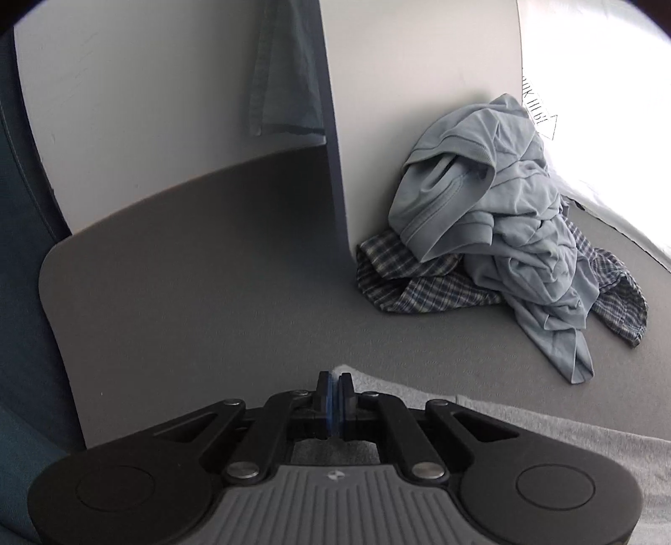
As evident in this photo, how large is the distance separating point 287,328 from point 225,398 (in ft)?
0.25

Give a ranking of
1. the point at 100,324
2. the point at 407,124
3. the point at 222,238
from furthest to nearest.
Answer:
the point at 222,238 → the point at 100,324 → the point at 407,124

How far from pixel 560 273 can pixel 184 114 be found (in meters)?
0.36

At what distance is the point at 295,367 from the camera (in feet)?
0.76

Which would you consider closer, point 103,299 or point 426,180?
point 426,180

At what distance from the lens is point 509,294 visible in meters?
0.25

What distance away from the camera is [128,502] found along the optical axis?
4.2cm

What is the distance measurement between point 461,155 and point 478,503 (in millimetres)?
233

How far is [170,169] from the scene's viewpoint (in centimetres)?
23.1

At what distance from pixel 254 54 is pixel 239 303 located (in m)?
0.23

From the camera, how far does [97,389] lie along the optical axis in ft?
0.69

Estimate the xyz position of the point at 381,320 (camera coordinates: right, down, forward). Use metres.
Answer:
(0.039, 0.013, 0.259)

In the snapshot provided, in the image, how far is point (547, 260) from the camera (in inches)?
8.92

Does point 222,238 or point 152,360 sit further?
point 222,238

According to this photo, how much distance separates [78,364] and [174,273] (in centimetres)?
14.8

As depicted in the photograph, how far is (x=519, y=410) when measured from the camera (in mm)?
194

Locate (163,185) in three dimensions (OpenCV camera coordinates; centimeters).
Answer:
(-15.5, -10.7, 23.8)

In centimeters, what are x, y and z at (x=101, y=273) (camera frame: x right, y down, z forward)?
(-30.2, -4.0, 32.2)

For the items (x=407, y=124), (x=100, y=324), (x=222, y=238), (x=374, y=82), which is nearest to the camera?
(x=374, y=82)

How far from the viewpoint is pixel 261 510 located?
4.7 cm

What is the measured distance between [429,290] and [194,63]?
0.936 feet

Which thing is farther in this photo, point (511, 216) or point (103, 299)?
point (103, 299)

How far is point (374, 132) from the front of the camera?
0.21 meters
